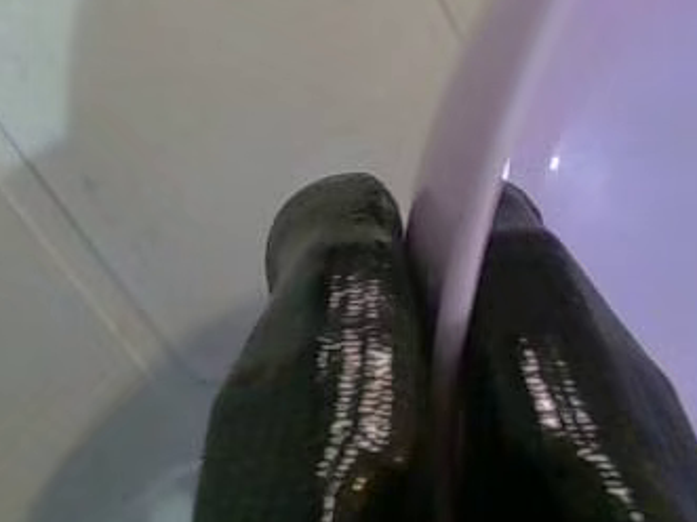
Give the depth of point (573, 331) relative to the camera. approximately 6.6 cm
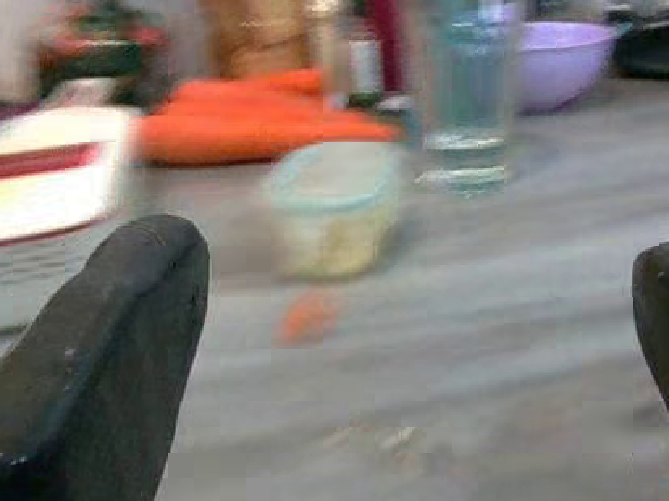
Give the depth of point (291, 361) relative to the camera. approximately 27.2 cm
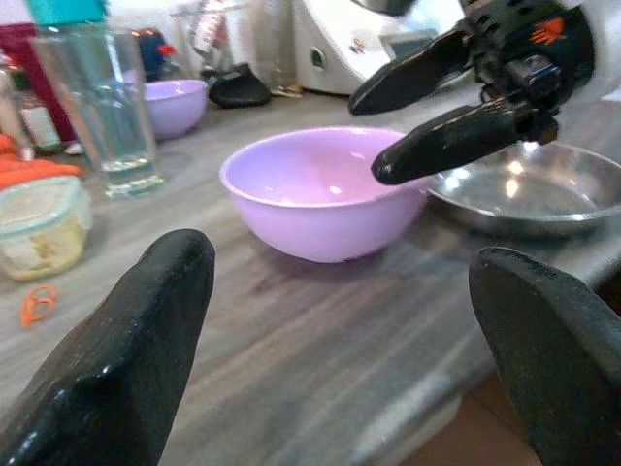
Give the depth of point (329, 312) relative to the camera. approximately 22.5 cm
